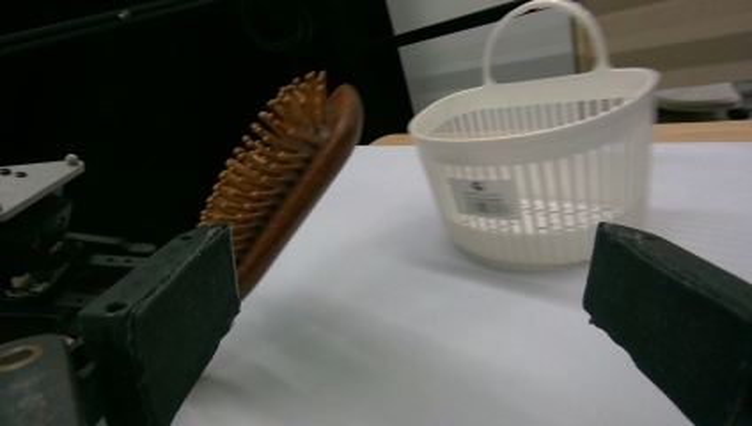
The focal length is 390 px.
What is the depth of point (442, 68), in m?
1.607
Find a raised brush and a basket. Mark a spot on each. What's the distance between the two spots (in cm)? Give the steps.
Raised brush: at (284, 167), depth: about 17.7 cm
Basket: at (532, 167), depth: about 22.0 cm
Offset across the image: about 13.2 cm
Depth offset = 22.0 - 17.7 = 4.3 cm
Distance = sqrt(offset across the image^2 + depth offset^2) = sqrt(13.2^2 + 4.3^2) = 13.9 cm
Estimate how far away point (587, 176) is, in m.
0.221
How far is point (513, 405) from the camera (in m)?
0.187
